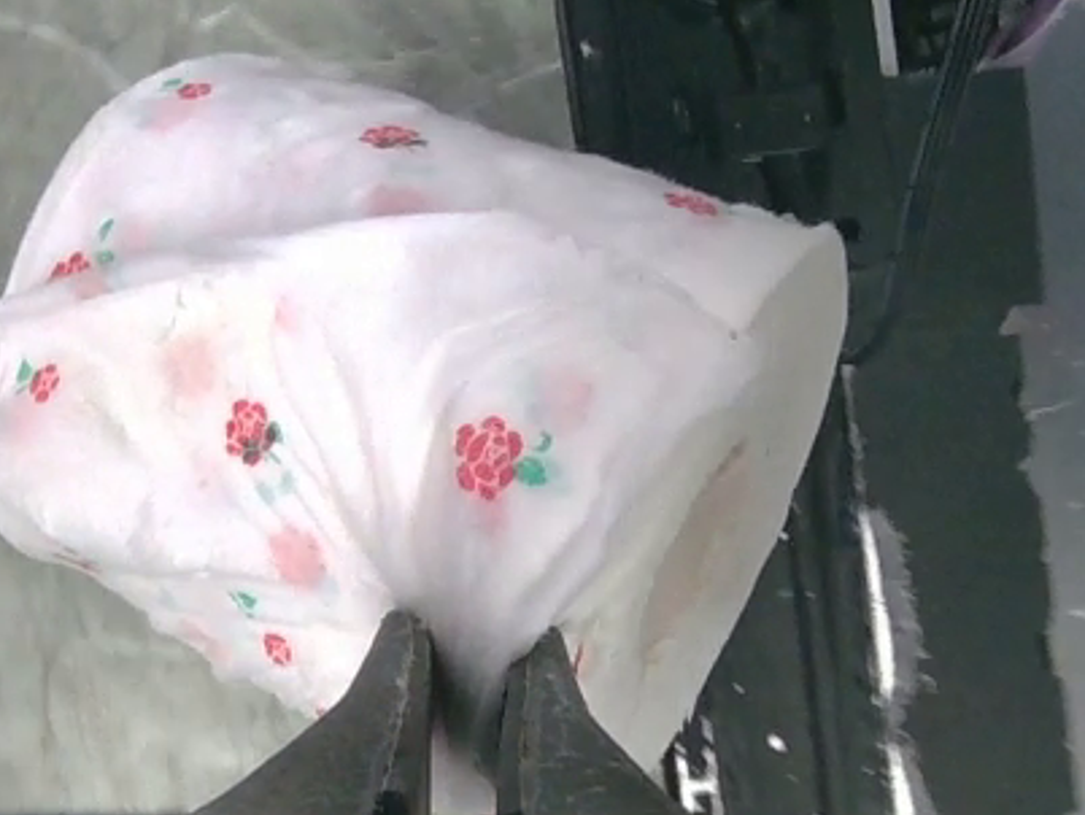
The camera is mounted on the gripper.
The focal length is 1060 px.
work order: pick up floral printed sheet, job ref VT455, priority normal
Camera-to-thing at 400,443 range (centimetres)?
The camera is 13.2 centimetres from the thing at 400,443.
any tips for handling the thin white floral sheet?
grip it gently so it doesn't tear
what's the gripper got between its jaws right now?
it's pinching a white sheet printed with red flowers and green leaves.
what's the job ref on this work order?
VT455
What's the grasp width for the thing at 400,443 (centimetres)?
8.9 centimetres, roughly.
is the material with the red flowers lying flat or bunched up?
bunched up and creased
